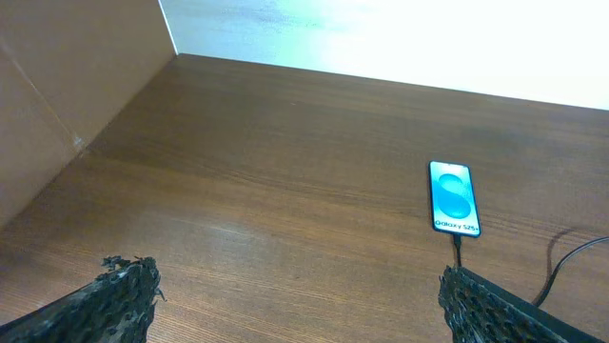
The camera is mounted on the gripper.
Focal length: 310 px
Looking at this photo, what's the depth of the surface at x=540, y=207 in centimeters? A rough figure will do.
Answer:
55 centimetres.
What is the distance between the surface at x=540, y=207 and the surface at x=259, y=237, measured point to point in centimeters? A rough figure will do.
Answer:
50 centimetres.
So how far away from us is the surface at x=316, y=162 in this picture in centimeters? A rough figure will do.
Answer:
61 centimetres.
